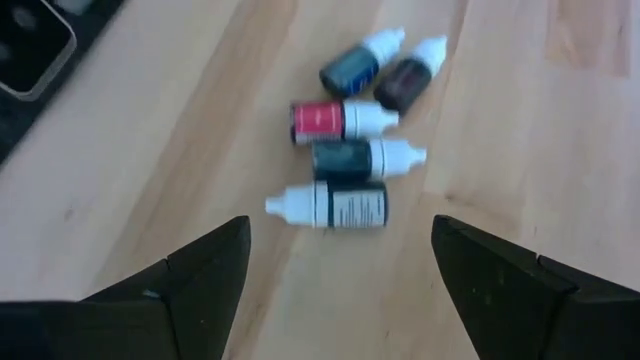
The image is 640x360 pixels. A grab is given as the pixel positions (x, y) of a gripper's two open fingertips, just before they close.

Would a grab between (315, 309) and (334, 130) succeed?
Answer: No

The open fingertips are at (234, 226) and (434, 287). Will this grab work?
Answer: No

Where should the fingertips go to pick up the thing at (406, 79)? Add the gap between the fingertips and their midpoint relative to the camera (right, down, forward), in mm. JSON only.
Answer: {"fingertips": [[276, 106], [445, 173]], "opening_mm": 83, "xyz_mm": [18, -18, 148]}

